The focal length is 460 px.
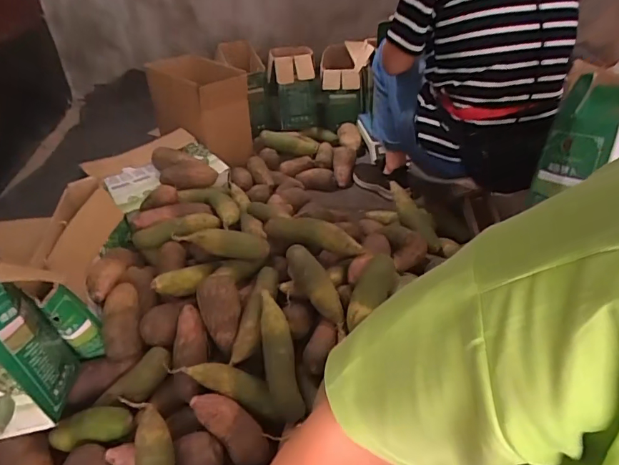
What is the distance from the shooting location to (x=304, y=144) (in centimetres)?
166.9

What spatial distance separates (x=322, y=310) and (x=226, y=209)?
1.313 feet

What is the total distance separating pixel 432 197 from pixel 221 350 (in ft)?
2.825

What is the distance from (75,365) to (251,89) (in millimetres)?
1268

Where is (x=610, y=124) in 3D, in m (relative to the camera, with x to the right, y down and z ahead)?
(0.458, -0.164, 0.704)

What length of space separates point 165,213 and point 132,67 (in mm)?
1632

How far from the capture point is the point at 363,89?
5.793 ft

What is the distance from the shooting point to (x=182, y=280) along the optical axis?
953 mm

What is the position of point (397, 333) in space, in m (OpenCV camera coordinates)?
(0.056, 0.064, 0.293)

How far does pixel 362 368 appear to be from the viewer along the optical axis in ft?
1.065

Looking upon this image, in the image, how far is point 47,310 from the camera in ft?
2.689

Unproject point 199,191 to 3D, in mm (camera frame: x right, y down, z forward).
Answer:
(-315, -117, 1324)

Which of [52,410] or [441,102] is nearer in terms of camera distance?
[52,410]

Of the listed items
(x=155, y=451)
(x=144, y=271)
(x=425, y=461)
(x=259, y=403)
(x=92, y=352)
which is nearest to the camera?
(x=425, y=461)

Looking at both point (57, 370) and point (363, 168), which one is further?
point (363, 168)

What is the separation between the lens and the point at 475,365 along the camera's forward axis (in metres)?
0.233

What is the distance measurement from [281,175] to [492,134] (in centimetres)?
72.1

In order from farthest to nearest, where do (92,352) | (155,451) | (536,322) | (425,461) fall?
(92,352)
(155,451)
(425,461)
(536,322)

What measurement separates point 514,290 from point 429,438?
0.139 metres

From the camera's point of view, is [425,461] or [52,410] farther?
[52,410]

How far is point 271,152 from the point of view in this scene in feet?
5.186

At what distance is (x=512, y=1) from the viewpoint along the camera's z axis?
0.958 metres

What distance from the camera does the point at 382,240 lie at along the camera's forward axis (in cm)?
99.9
